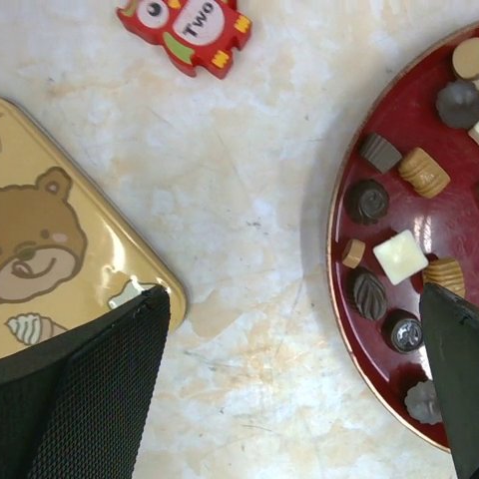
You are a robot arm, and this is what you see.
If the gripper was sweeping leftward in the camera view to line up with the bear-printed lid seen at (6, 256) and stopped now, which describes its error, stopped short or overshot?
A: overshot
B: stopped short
B
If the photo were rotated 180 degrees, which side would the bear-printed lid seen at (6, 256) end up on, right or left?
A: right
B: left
A
